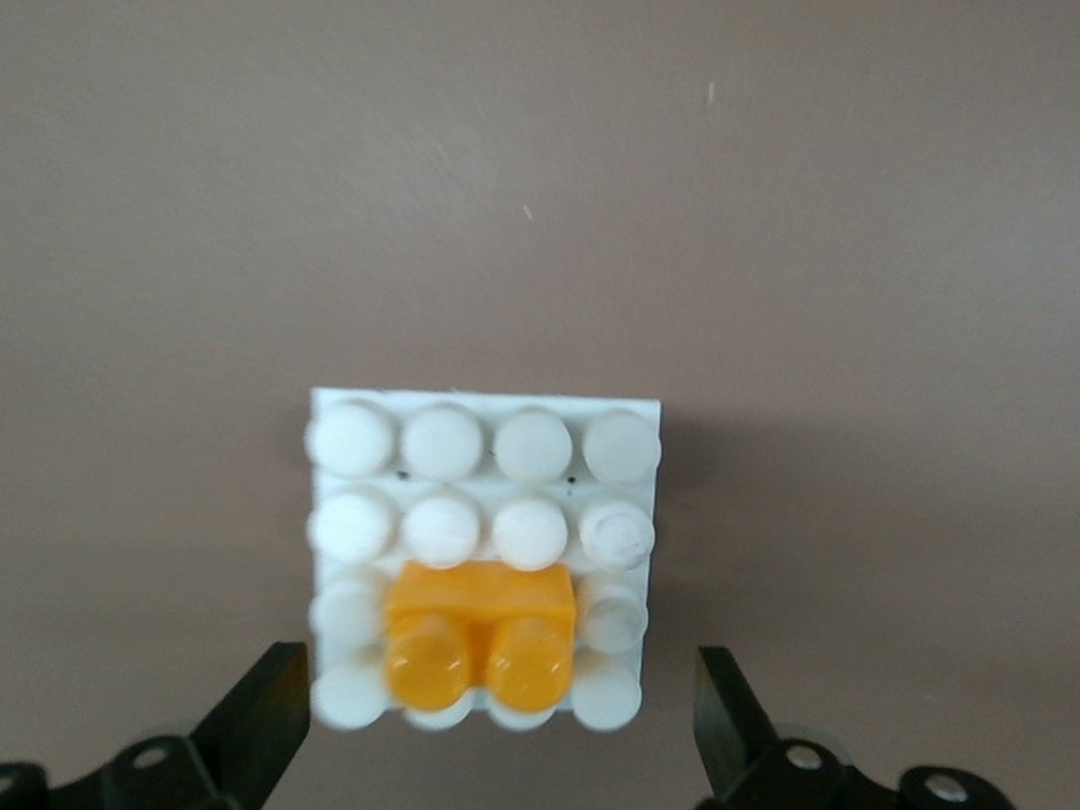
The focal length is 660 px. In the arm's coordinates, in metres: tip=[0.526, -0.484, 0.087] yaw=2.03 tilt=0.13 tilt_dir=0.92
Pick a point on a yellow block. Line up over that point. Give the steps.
Yellow block: at (481, 628)
Going straight down, the gripper lands at: (504, 547)
Offset right in the image ≈ -0.008 m
Offset up in the image ≈ -0.018 m
Image right, in the arm's axes = (cos(yaw), sin(yaw)) = (cos(2.03), sin(2.03)) = (-0.443, 0.896)
Image up, in the arm's axes = (-sin(yaw), cos(yaw)) = (-0.896, -0.443)
Move = offset right * image right + offset up * image up = -0.008 * (-0.443, 0.896) + (-0.018) * (-0.896, -0.443) = (0.020, 0.001) m
Target = tip + move = (0.526, -0.484) + (0.020, 0.001) = (0.546, -0.483) m
Length of the move = sqrt(0.020^2 + 0.001^2) = 0.02002 m
Already lined up (within 0.02 m)? 0.02002 >= 0.02, so no
